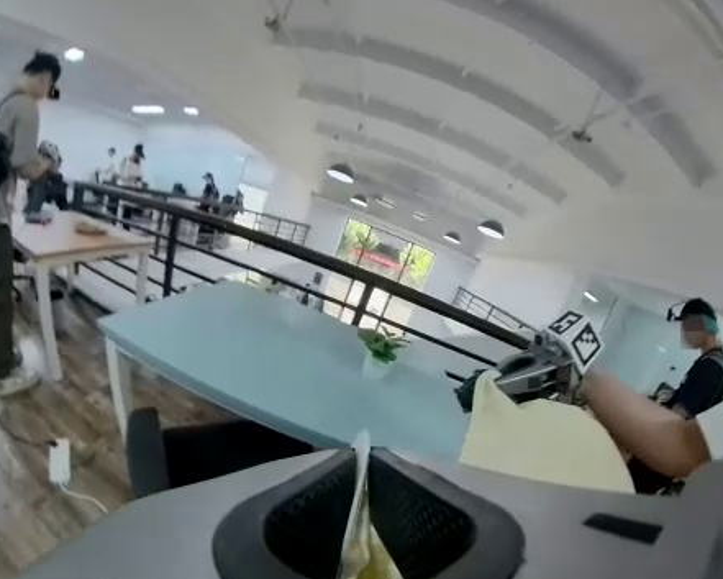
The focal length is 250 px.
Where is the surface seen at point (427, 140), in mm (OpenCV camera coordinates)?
(1267, -2963, 4545)

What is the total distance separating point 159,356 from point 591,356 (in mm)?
886

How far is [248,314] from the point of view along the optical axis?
38.04 inches

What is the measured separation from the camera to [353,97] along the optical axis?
412.8cm

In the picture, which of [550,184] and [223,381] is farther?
[550,184]

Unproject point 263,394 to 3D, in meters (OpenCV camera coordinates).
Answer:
(-0.244, 0.254, 0.549)

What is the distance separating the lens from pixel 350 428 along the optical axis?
21.37 inches

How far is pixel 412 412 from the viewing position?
70.4 centimetres

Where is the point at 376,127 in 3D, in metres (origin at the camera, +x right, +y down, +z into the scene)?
(0.298, -3.340, 4.736)

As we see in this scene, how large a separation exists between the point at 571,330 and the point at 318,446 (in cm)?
54.8

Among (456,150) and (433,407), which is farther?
(456,150)

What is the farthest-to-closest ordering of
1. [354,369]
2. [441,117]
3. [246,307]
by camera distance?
[441,117] → [246,307] → [354,369]

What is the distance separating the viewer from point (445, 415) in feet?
2.444

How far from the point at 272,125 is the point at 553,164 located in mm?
4838

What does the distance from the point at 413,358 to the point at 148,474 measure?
1080 mm

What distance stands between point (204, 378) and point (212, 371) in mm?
39

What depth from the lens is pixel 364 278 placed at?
141.4cm

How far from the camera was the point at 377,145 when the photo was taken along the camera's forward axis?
523.2cm

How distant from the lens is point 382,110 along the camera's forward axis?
424.6 centimetres

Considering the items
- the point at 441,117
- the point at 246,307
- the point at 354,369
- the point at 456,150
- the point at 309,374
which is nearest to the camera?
the point at 309,374

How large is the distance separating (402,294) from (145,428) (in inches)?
49.93

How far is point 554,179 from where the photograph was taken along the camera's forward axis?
144.06 inches

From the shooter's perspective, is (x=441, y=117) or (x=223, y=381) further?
(x=441, y=117)
